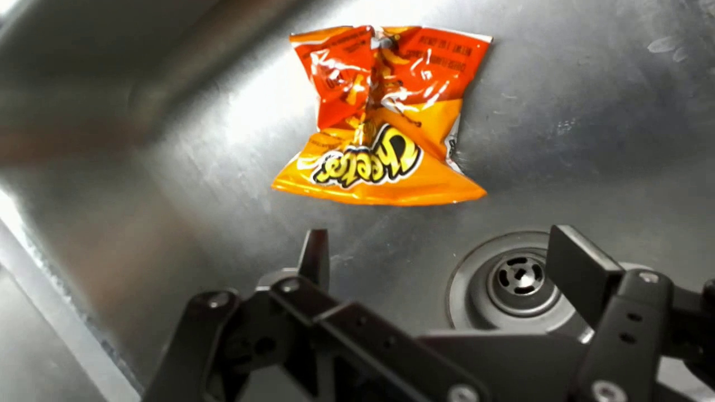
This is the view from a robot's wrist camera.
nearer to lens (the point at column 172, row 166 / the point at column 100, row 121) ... the point at column 100, row 121
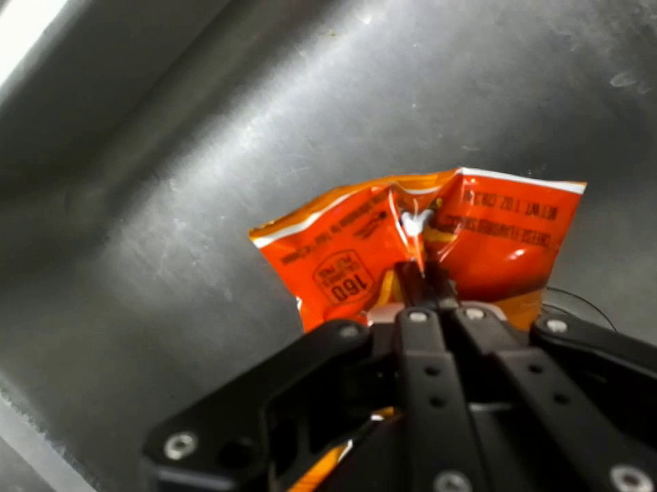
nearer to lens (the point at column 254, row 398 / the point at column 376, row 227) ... the point at column 254, row 398
